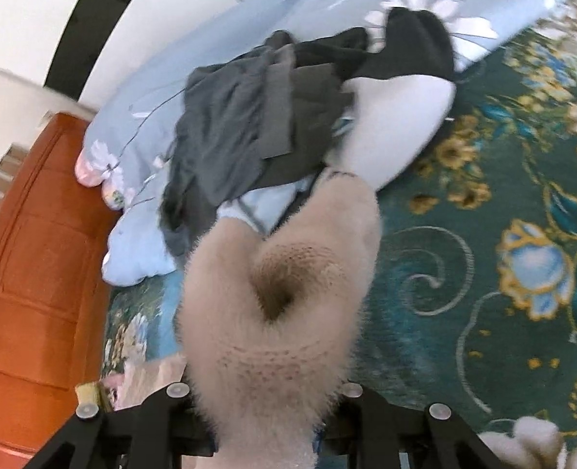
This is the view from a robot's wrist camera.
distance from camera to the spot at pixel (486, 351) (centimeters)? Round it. 19 centimeters
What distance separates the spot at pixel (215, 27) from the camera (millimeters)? 708 millimeters
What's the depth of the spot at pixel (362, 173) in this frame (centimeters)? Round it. 29 centimeters
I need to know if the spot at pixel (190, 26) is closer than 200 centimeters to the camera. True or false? true
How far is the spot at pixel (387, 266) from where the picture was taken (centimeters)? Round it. 29 centimeters
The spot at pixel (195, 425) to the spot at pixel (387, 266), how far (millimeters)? 253 millimeters
